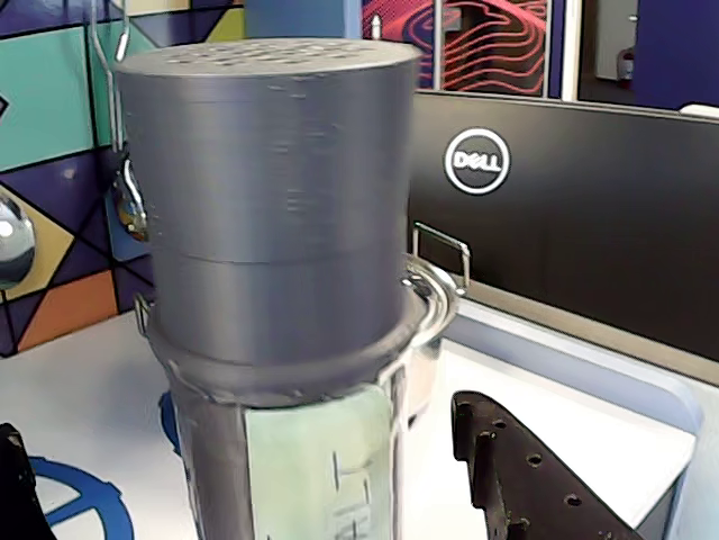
> What's the distance to the point at (308, 170) from the camera position?
Depth: 96 mm.
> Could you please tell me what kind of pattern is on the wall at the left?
Colourful geometric shapes with dark outlines
> The point at (8, 214) is how far from the camera?
The camera is 245 mm from the point at (8, 214).
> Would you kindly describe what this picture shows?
A large grey container with a perforated top and a pale green label stands in front of a shiny metal pot on a white surface, with a black Dell screen behind it and dark gripper fingers at the lower edges.
> Which is more close to camera, the point at (461, 520) or the point at (147, 360)?
Should be the point at (461, 520).
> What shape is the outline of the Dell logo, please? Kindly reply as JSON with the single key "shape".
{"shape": "circle"}
> From the camera's point of view, is the salt shaker located at (270, 260) or the point at (133, 246) farther away?
The point at (133, 246).
